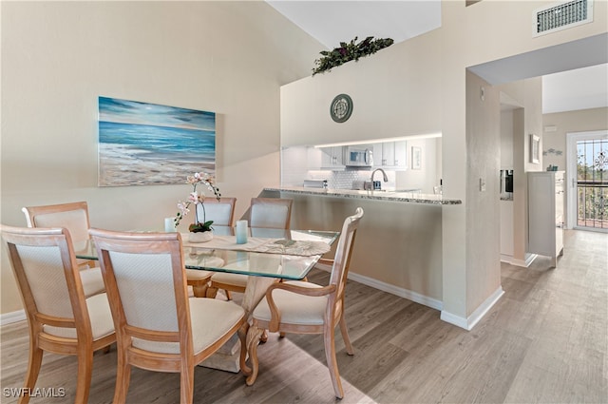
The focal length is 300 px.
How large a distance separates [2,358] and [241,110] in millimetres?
3311

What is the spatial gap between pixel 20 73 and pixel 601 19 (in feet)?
14.0

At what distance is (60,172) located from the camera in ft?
9.16

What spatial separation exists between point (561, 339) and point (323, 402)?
1.96 metres

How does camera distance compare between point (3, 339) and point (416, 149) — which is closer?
point (3, 339)

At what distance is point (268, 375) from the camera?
192cm

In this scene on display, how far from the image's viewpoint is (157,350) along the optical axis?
139 centimetres

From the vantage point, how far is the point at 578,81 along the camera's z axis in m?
4.79

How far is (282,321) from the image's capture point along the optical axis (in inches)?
68.1

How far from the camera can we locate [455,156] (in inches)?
100

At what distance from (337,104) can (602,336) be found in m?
3.19

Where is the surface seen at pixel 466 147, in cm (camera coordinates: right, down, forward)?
(134, -45, 250)

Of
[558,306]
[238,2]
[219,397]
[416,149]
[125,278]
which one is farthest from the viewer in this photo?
[416,149]

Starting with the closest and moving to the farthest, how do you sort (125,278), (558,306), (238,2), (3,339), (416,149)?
(125,278)
(3,339)
(558,306)
(238,2)
(416,149)

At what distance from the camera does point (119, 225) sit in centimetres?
315

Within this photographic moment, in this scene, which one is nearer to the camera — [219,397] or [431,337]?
[219,397]

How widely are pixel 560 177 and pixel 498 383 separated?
4.11 metres

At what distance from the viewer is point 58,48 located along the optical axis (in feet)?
8.99

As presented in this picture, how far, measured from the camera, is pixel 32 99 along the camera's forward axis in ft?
8.63

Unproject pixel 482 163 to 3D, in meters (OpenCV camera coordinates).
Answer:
(1.61, -0.35, 2.74)

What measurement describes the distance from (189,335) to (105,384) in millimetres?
1017

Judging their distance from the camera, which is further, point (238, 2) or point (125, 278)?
point (238, 2)

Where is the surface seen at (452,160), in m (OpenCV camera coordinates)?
(1.26, -0.36, 2.57)
